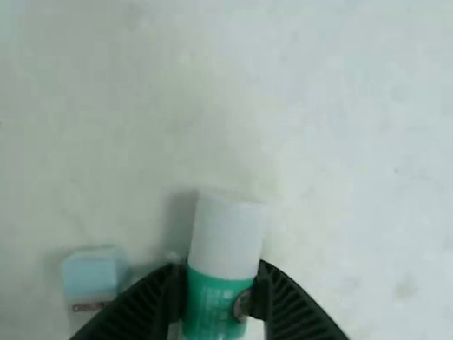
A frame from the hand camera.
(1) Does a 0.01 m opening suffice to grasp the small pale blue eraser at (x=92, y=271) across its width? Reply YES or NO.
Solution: NO
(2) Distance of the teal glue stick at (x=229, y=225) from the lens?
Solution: 0.12 m
